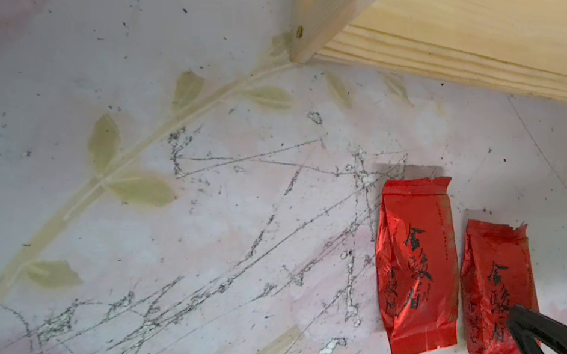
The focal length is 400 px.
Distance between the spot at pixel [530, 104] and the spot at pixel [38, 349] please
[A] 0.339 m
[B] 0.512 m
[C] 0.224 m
A
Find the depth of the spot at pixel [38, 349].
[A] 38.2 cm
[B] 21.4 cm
B
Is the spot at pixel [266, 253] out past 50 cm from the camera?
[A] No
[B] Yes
A
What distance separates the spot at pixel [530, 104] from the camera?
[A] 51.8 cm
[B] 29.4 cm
B
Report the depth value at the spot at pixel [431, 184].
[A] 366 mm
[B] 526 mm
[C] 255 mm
C
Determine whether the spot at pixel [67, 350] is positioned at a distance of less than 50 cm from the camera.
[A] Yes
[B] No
A
